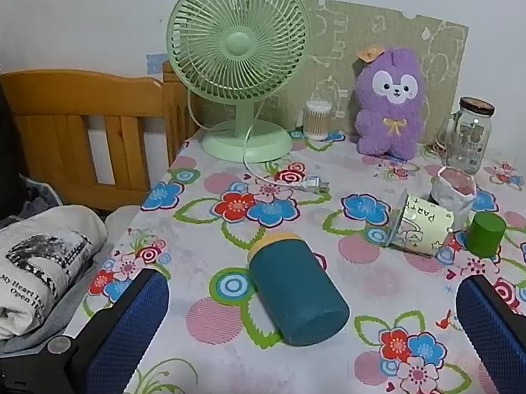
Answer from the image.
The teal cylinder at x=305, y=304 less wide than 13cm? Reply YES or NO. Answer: YES.
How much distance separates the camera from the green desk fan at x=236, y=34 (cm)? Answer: 45.4
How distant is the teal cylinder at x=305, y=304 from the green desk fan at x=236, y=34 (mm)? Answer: 367
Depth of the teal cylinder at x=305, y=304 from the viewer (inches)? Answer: 11.0
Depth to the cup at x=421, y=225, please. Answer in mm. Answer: 394
